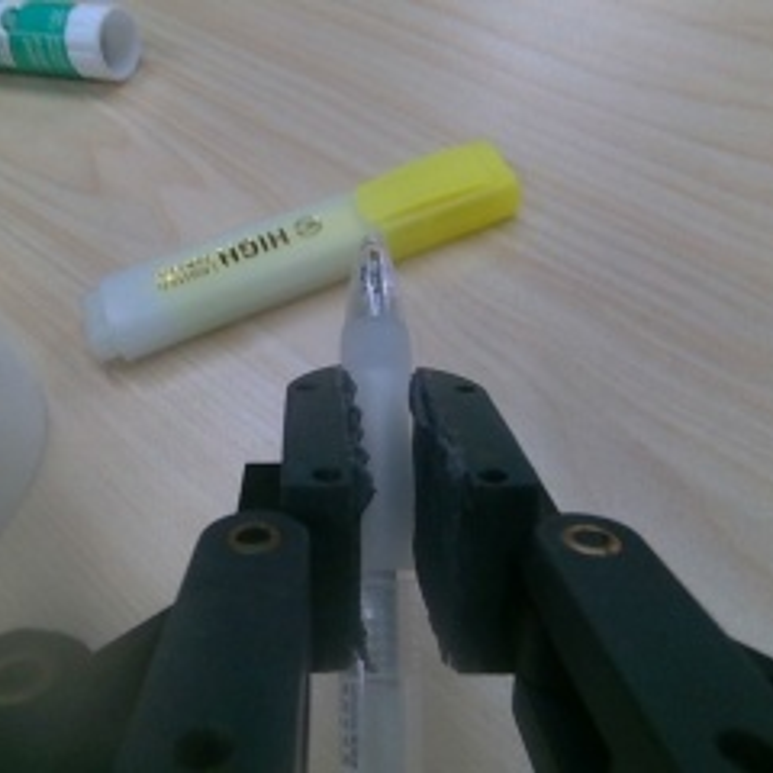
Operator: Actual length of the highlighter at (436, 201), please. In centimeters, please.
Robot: Estimated 12.0 centimeters.
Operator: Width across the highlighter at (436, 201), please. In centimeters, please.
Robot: 2.2 centimeters or so.
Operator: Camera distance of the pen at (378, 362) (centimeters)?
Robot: About 11.9 centimeters.
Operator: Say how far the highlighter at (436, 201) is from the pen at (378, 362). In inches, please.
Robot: roughly 3.2 inches
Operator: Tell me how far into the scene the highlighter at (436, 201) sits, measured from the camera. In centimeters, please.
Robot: Roughly 18.5 centimeters.
